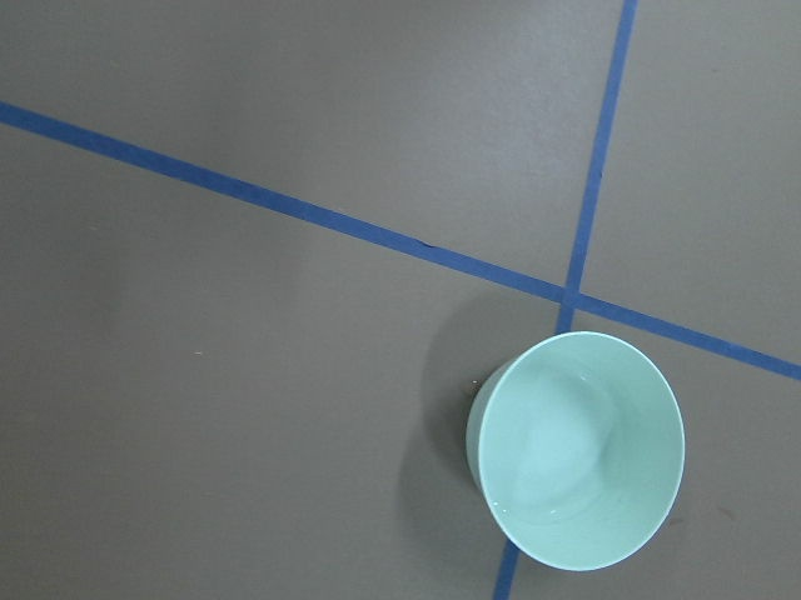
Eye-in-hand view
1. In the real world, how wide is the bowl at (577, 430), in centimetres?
11.5
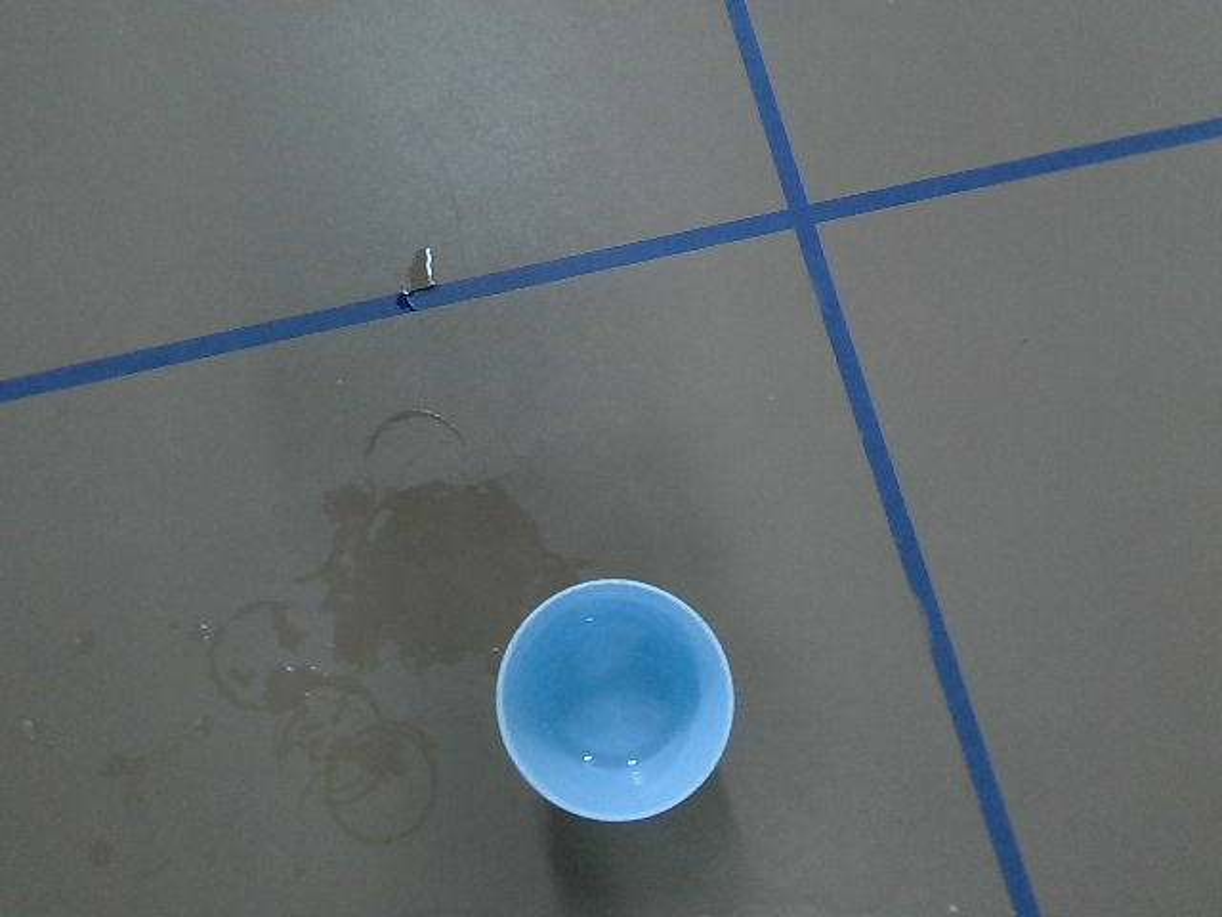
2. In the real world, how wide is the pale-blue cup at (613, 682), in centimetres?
7.7
